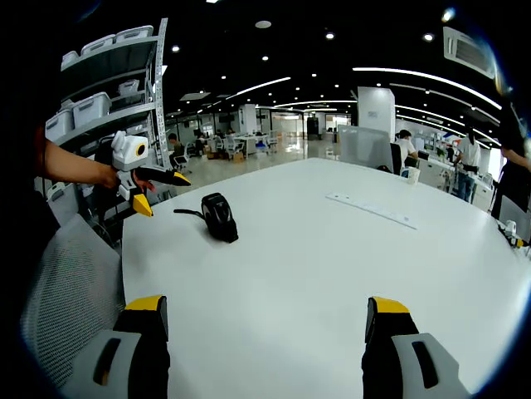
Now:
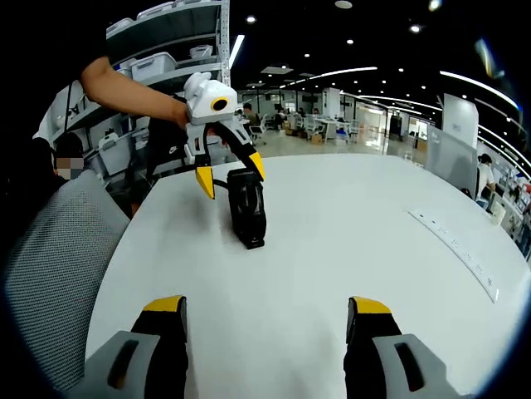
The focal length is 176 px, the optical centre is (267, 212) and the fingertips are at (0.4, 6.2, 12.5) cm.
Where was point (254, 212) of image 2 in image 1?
[227, 219]
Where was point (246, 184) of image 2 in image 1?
[220, 202]
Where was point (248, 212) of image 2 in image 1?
[224, 220]
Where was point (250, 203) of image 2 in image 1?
[226, 213]
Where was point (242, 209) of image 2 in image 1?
[221, 219]
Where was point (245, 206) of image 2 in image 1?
[223, 216]
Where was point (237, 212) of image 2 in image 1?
[217, 222]
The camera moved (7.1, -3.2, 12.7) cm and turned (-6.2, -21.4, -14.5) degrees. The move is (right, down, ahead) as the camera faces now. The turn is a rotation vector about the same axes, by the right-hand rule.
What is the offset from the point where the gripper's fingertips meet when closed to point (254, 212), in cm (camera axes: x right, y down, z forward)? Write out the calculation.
In image 1: (227, 219)
Lens distortion: small
Without the rotation = (227, 219) rotated by (6.2, 21.4, 14.5) degrees = (295, 198)
Disparity in x = 295 − 254 = 41 px
Pixels from centre = 295 − 267 = 28 px
Depth = (focal length × move right − pixels from centre × move ahead) ÷ disparity = (176 × 7.1 − 28 × 12.7) ÷ 41 = (1249.6 − 355.6) ÷ 41 = 894 ÷ 41 = 21.8 cm
Right of the camera = (x − centre x) × depth ÷ focal length = (254 − 267) × 21.8 ÷ 176 = -1.6 cm
Down from the camera = (y − centre y) × depth ÷ focal length = (212 − 212) × 21.8 ÷ 176 = 0.0 cm
Offset = (right, down, depth) − fingertips = (-1.6, 0.0, 21.8) − (0.4, 6.2, 12.5) = (-2.0, -6.2, 9.3) cm
If I closed now, would that point be between the fingertips? no
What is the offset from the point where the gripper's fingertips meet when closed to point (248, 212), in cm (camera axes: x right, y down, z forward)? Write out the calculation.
In image 1: (224, 220)
Lens distortion: small
Without the rotation = (224, 220) rotated by (6.2, 21.4, 14.5) degrees = (292, 198)
Disparity in x = 292 − 248 = 44 px
Pixels from centre = 292 − 267 = 25 px
Depth = (focal length × move right − pixels from centre × move ahead) ÷ disparity = (176 × 7.1 − 25 × 12.7) ÷ 44 = (1249.6 − 317.5) ÷ 44 = 932.1 ÷ 44 = 21.2 cm
Right of the camera = (x − centre x) × depth ÷ focal length = (248 − 267) × 21.2 ÷ 176 = -2.3 cm
Down from the camera = (y − centre y) × depth ÷ focal length = (212 − 212) × 21.2 ÷ 176 = 0.0 cm
Offset = (right, down, depth) − fingertips = (-2.3, 0.0, 21.2) − (0.4, 6.2, 12.5) = (-2.7, -6.2, 8.7) cm
If I closed now, would that point be between the fingertips? no
